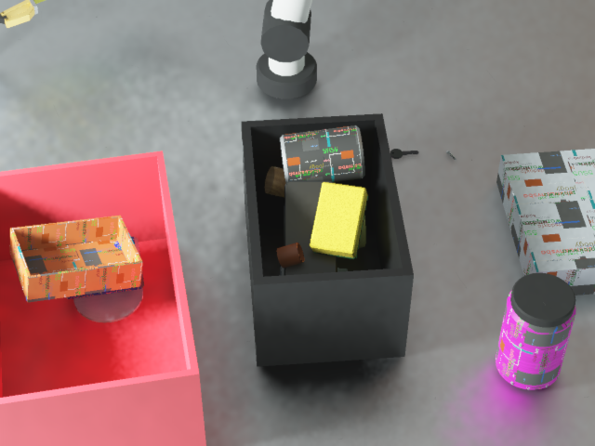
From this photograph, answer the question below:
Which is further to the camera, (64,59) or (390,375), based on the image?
(64,59)

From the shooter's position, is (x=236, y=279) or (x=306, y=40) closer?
(x=236, y=279)

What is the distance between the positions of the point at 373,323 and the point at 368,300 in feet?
0.162

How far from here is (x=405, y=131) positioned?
1.952 meters

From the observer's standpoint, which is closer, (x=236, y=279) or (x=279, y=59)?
(x=236, y=279)

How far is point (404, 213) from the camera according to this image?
72.08 inches

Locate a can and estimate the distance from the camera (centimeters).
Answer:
(323, 155), 166.3 centimeters

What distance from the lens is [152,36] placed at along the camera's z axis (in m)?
2.115

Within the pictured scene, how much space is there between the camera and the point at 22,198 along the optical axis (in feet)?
5.512

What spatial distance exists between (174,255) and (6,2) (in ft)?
2.784

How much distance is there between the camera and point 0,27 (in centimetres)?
213.2

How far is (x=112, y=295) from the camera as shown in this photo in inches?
67.48

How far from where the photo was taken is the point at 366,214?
182.5cm

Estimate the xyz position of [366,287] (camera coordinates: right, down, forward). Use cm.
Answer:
(8.7, 8.1, 153.6)

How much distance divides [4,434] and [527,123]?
3.207 feet

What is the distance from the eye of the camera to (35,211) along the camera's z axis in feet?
5.587

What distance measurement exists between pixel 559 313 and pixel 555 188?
0.320 meters

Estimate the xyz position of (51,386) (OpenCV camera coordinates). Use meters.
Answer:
(-0.324, 0.216, 1.613)

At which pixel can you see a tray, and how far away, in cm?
(74, 258), 164.3 cm
